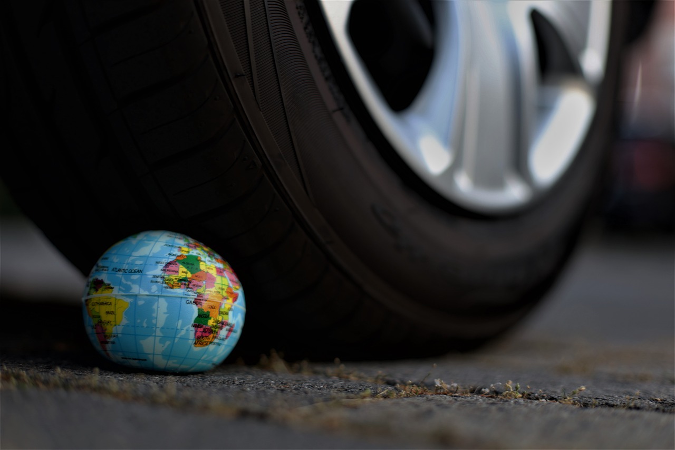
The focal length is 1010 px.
Distance of the globe at 163,303 from the lens? No need to be exact. -> 0.39 metres
Width across the globe at 163,303, please. No need to be exact. -> 0.06 metres
